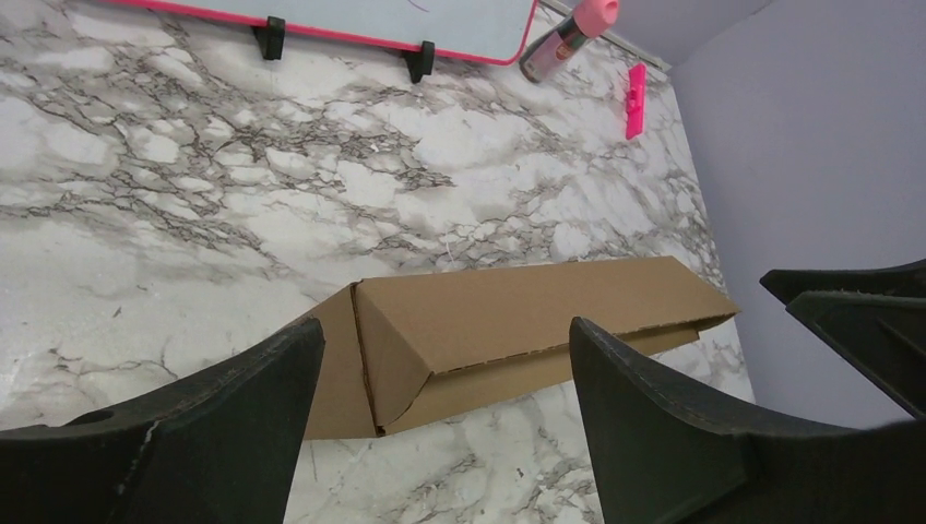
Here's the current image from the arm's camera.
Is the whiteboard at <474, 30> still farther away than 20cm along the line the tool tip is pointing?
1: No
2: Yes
2
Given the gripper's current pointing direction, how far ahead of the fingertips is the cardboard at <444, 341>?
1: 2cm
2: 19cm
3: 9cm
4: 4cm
1
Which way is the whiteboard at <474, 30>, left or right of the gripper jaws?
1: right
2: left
1
